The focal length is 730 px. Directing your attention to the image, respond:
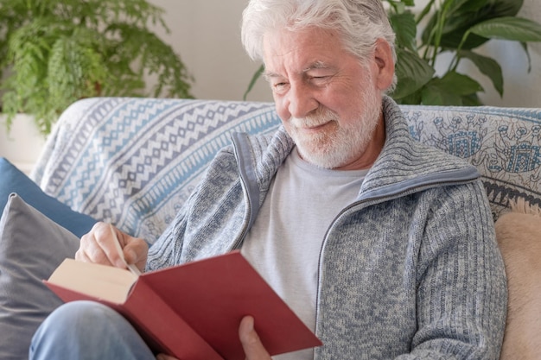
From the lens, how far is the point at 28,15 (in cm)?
266

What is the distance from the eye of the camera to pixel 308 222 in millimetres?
1363

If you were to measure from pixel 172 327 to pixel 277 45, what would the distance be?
0.57m

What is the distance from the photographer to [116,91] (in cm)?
260

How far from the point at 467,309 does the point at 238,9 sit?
7.11ft

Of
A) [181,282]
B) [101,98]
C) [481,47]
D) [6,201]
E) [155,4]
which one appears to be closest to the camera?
[181,282]

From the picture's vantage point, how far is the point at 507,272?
1224 millimetres

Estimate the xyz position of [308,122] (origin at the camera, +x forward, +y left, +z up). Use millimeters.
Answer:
(1348, -71, 107)

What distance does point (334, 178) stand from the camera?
1.40 metres

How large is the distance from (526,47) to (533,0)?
157 mm

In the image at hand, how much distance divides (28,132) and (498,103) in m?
1.64

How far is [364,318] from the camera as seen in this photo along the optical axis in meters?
1.24

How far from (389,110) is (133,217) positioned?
0.69 m

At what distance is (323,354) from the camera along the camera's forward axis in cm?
123

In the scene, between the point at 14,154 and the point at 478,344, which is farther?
the point at 14,154

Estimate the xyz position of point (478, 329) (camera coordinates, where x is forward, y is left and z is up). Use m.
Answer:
(1.13, -0.32, -0.23)

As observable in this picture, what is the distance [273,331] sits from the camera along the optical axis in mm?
1055

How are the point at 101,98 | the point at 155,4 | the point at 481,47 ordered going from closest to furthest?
the point at 101,98 < the point at 481,47 < the point at 155,4

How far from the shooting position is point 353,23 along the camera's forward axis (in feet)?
4.29

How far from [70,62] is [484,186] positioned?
1503mm

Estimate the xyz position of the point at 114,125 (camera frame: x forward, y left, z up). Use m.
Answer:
(1.85, 0.40, 0.14)

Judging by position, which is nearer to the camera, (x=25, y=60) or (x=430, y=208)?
(x=430, y=208)

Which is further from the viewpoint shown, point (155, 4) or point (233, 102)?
point (155, 4)
